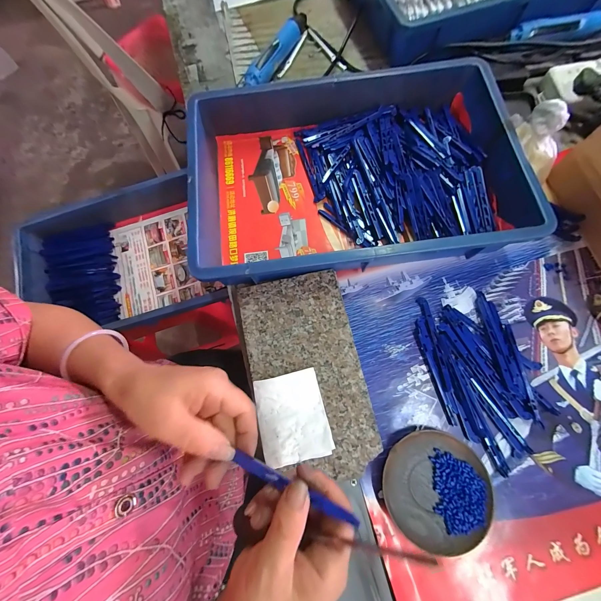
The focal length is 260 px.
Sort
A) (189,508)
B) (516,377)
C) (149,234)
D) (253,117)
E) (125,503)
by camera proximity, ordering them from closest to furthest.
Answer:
(125,503) → (189,508) → (516,377) → (253,117) → (149,234)

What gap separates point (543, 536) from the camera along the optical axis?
282 mm

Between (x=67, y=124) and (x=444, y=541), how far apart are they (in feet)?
7.036

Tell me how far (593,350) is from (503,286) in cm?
12.8

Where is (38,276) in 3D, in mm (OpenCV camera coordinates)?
(-552, -50, 546)

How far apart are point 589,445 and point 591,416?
3.3 cm

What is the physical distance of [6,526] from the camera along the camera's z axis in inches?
6.22

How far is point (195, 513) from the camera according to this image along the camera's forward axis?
267 millimetres

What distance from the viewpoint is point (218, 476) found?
0.698 feet

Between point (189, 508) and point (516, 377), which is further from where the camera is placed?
point (516, 377)

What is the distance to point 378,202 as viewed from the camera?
1.240 feet

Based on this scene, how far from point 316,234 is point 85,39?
103.2 cm

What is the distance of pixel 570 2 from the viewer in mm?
433

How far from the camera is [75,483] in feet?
0.604

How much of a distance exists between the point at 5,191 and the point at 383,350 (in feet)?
6.386

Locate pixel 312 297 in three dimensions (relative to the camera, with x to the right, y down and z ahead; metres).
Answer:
(0.016, -0.005, 0.340)

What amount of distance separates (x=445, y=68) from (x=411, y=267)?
294 millimetres

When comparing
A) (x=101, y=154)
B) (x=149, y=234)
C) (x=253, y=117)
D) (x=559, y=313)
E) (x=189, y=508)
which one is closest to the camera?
(x=189, y=508)

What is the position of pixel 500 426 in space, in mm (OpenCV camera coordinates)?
(240, 152, 311)

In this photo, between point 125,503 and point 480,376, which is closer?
point 125,503

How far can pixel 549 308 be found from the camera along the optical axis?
34.7 centimetres

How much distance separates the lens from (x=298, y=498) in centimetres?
17.4

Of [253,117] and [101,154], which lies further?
[101,154]
